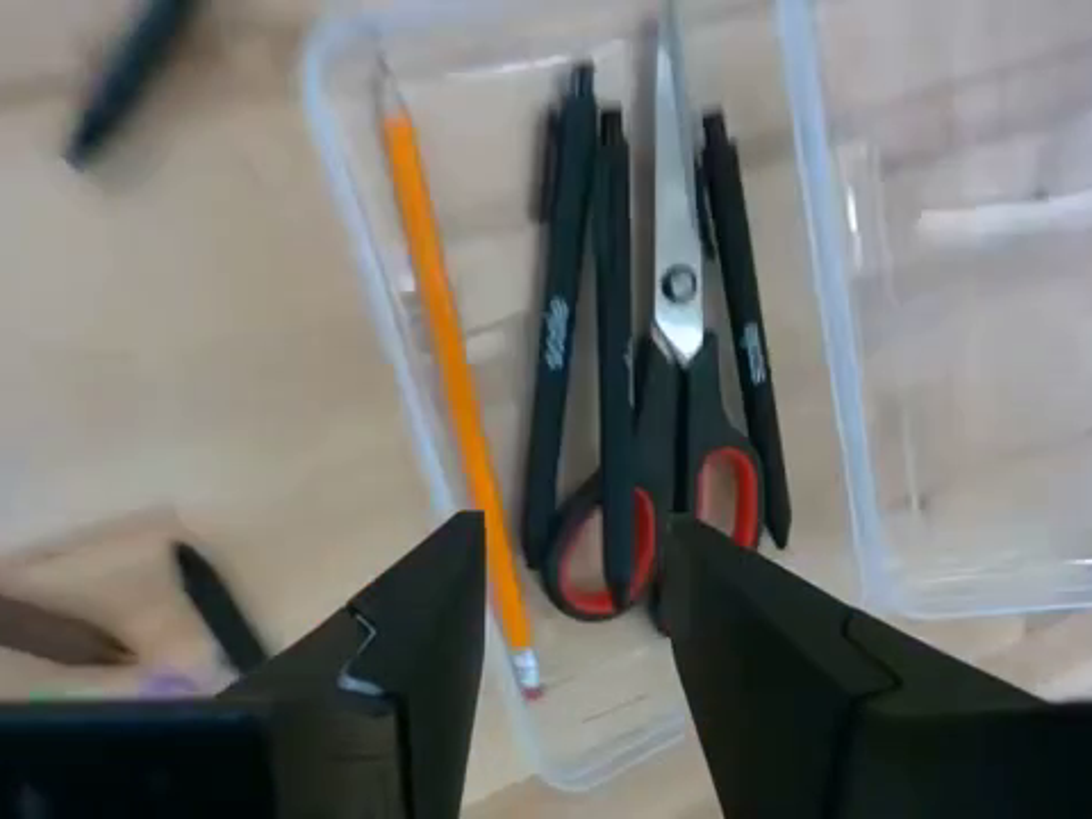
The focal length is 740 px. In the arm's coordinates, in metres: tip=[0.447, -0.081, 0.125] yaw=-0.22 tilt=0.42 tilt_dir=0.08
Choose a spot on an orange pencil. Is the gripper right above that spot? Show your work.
Orange pencil: pixel (408, 178)
Spot straight below the gripper: (389, 403)
Offset right in the image ≈ 0.006 m
Offset up in the image ≈ 0.062 m
Image right, in the arm's axes = (cos(yaw), sin(yaw)) = (cos(-0.22), sin(-0.22)) = (0.976, -0.218)
Image up, in the arm's axes = (-sin(yaw), cos(yaw)) = (0.218, 0.976)
Move = offset right × image right + offset up × image up = 0.006 × (0.976, -0.218) + 0.062 × (0.218, 0.976) = (0.019, 0.059) m
Goal = tip + move = (0.447, -0.081) + (0.019, 0.059) = (0.466, -0.022) m
Distance to move = √(0.019² + 0.059²) = 0.062 m
Lined up (within 0.02 m)? 0.062 ≥ 0.02, so no
